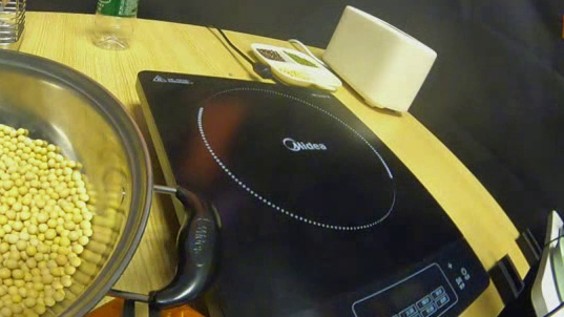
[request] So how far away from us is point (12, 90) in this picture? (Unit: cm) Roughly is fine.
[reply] 20 cm.
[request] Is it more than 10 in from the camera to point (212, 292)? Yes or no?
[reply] no
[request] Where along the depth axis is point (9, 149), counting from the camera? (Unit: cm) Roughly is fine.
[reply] The depth is 19 cm.
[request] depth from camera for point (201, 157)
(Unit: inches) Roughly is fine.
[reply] 9 in from the camera.
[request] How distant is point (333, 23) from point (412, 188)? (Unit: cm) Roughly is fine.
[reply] roughly 67 cm
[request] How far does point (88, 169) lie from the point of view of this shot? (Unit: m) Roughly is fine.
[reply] It's 0.21 m away.
